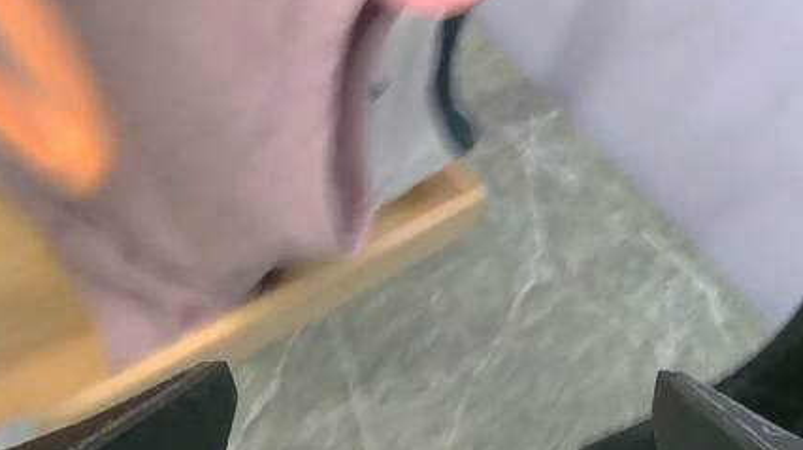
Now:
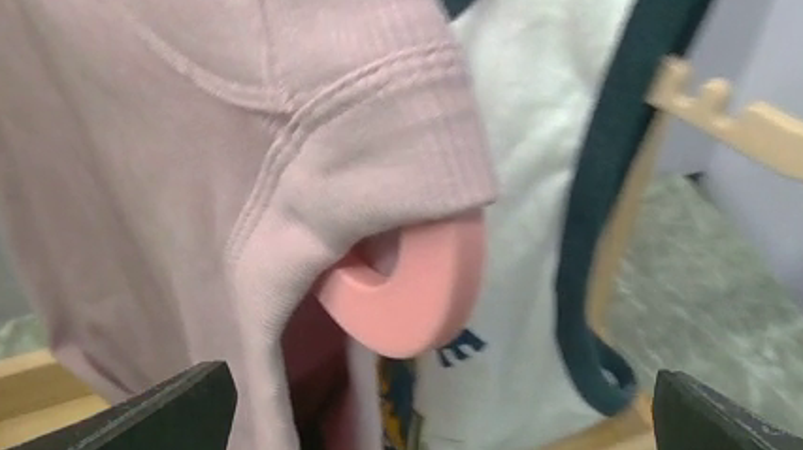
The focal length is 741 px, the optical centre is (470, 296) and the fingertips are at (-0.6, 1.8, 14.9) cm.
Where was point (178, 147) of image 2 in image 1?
out of view
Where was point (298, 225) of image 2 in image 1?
out of view
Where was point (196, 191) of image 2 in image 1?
out of view
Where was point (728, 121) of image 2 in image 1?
out of view
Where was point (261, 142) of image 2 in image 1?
out of view
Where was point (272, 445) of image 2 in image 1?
[307, 126]
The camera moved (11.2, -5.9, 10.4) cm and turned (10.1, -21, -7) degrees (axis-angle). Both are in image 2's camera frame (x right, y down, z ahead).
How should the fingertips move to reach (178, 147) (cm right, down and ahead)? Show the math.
In image 1: out of view, so can't triangulate
Depth by eye ≈ 18.5 cm
Right of the camera = (x − centre x) × depth / focal length = (178 − 470) × 18.5 / 741 = -7.3 cm
Down from the camera = (y − centre y) × depth / focal length = (147 − 296) × 18.5 / 741 = -3.7 cm
From the fingertips = (right, down, depth) − fingertips = (-7.3, -3.7, 18.5) − (-0.6, 1.8, 14.9) = (-6.7, -5.5, 3.6) cm
Between the fingers? no
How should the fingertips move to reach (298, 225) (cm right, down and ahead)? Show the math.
In image 1: out of view, so can't triangulate
Depth by eye ≈ 15.1 cm
Right of the camera = (x − centre x) × depth / focal length = (298 − 470) × 15.1 / 741 = -3.5 cm
Down from the camera = (y − centre y) × depth / focal length = (225 − 296) × 15.1 / 741 = -1.4 cm
From the fingertips = (right, down, depth) − fingertips = (-3.5, -1.4, 15.1) − (-0.6, 1.8, 14.9) = (-2.9, -3.2, 0.2) cm
Between the fingers? no
